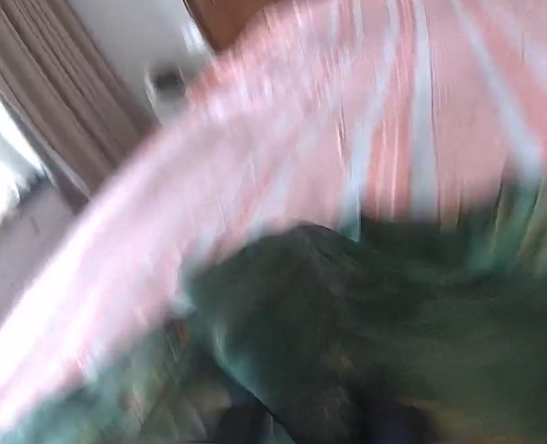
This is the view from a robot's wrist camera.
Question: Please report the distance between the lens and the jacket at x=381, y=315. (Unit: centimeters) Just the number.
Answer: 24

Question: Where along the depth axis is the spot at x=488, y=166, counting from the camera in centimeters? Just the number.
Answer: 36

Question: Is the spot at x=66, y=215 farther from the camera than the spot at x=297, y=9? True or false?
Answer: True.

